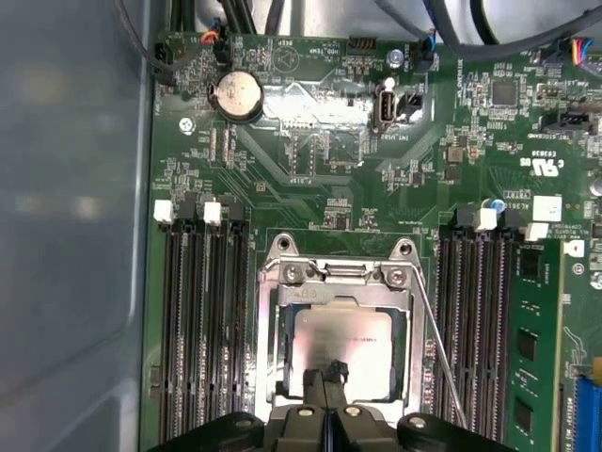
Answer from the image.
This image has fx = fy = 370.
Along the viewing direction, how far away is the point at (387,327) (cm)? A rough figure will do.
Around 16 centimetres
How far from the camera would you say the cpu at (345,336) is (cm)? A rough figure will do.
Around 16 centimetres
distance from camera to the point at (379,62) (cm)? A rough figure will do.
Around 17 centimetres
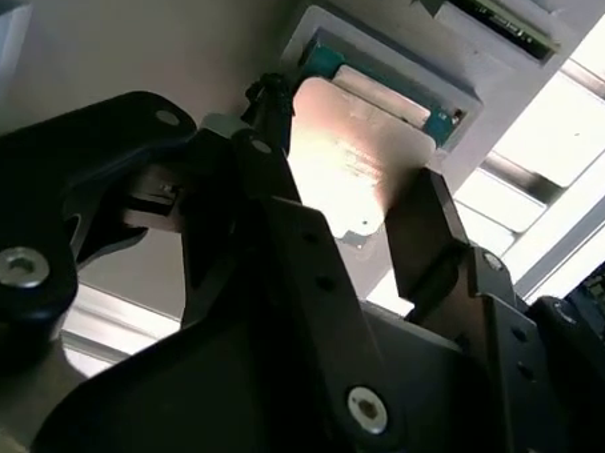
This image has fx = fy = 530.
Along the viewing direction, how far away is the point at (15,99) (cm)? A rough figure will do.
Around 16 centimetres
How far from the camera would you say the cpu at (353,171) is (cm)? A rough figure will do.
Around 15 centimetres
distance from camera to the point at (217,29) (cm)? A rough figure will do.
Around 15 centimetres
